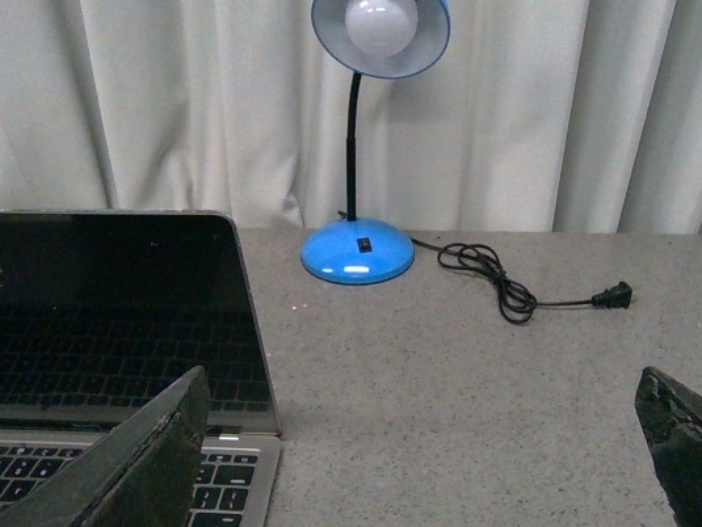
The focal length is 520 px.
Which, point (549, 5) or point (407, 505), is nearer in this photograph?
point (407, 505)

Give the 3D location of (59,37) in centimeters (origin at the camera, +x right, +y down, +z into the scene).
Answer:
(-34.2, -26.6, 62.0)

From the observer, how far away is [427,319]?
53.5 centimetres

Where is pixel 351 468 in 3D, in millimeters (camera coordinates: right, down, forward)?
(0, 150, 380)

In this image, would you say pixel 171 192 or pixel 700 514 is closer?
pixel 700 514

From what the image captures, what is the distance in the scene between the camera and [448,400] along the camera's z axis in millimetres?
436

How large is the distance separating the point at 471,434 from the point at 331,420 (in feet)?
0.367

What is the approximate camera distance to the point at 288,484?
0.372 metres

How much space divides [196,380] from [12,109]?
2.286 feet

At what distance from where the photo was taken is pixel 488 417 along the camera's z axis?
1.369 feet

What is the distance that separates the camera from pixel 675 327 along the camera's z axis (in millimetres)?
511

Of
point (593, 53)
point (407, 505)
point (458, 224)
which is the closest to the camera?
point (407, 505)

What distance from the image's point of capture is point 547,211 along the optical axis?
679mm

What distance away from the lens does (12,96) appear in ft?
2.074

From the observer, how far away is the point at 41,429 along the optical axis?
422mm

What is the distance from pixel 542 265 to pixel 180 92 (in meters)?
0.497

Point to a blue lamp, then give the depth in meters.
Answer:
(375, 22), 0.413 meters

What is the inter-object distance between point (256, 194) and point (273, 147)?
0.228ft
